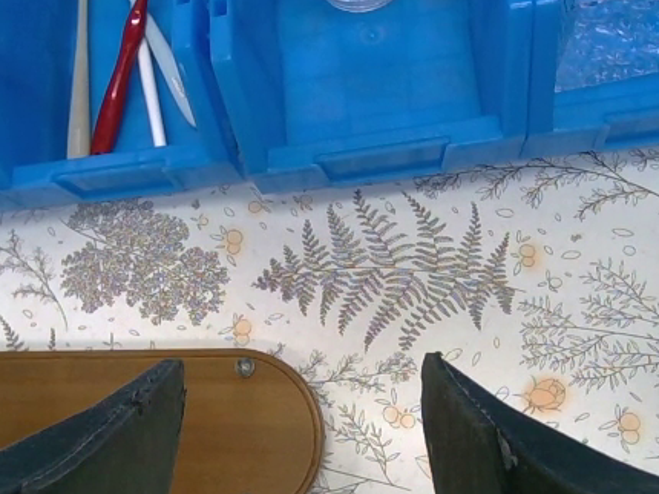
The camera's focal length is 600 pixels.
Let me know the depth of the point at 342,194. In mm, please. A rough figure will do. -> 389 millimetres
Estimate the extra distance from the camera to the point at 434,313 compared with the point at 54,438. In mm, please. A rough figure will do. -> 266 millimetres
Between the point at 434,313 and the point at 11,368, how far is it? In mm, please. A rough figure will do. -> 263 millimetres
how much deeper in the frame is the point at 394,247 than the point at 97,416
In mm, please. A rough figure will do. -> 272 millimetres
Tell me how far it is between the point at 54,438 and the point at 394,247. In mm, please. A rough figure will do. -> 295 millimetres
What depth would a depth sensor at the camera report for the point at 11,368? In mm, please. A rough figure will do. -> 361 millimetres
Tell me the distance between the camera and the point at 167,163. In mm, please. A rough figure will do. -> 352 millimetres
